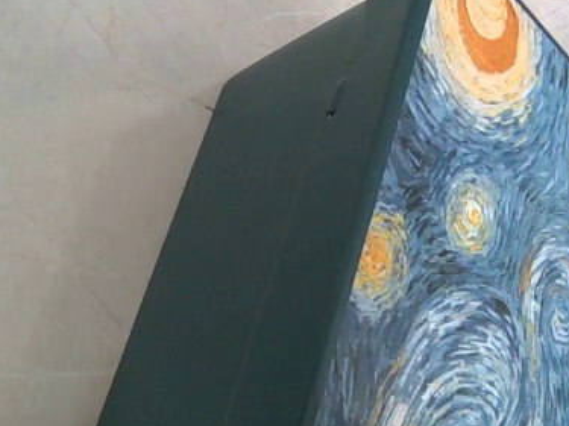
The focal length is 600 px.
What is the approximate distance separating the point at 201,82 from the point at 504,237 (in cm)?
9.2

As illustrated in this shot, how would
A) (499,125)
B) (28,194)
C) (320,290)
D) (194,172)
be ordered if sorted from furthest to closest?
(194,172) > (28,194) > (499,125) > (320,290)

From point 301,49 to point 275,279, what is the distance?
0.06 m

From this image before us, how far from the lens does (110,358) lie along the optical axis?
14.0 centimetres

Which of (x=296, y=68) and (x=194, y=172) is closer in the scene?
(x=296, y=68)

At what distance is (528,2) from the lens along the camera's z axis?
269 mm

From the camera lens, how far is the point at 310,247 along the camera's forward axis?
0.10 metres

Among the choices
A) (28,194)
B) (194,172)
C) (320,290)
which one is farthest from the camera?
(194,172)

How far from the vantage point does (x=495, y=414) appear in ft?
0.35

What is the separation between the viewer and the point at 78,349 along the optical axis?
0.446ft

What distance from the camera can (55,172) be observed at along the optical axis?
0.453ft

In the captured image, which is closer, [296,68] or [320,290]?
[320,290]

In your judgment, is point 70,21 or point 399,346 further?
point 70,21

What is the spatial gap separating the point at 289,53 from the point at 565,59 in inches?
2.33

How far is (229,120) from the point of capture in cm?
15.1

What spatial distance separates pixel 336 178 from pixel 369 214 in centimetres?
1.1

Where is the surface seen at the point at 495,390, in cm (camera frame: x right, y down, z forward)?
(3.9, 3.2, 10.7)

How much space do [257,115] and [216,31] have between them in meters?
0.04

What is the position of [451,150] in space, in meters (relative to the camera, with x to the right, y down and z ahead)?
(0.029, -0.011, 0.104)

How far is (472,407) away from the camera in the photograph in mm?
102

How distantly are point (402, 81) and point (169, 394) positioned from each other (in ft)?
0.23

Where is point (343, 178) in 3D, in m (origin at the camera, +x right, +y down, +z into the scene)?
(0.010, -0.005, 0.097)

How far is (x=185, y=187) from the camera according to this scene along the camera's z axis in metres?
0.16
